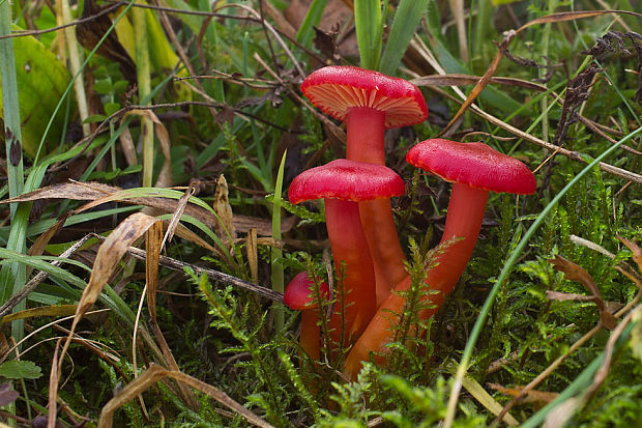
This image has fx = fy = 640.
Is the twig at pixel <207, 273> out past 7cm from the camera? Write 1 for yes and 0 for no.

1

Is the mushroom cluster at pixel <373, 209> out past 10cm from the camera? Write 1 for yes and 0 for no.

1

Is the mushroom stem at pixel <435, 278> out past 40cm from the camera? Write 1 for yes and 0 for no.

0

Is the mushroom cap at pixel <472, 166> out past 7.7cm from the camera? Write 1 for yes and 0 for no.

1

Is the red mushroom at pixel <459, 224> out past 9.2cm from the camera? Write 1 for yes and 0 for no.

1

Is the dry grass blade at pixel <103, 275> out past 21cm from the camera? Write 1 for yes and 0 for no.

0

